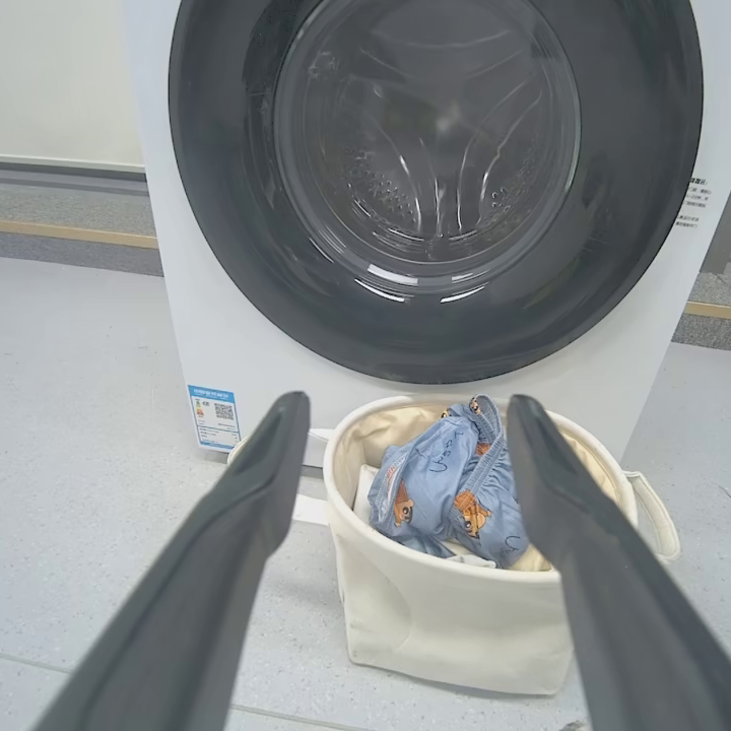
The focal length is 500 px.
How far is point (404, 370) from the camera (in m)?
0.586
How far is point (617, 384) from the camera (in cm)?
60.8
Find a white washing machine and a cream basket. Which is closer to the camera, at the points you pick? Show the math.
White washing machine: at (203, 306), depth ≈ 62.6 cm
Cream basket: at (446, 629), depth ≈ 47.9 cm
Compare the depths: 47.9 < 62.6
Closer: cream basket
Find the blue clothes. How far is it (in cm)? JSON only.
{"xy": [441, 487], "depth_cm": 50.2}
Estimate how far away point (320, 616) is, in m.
0.592
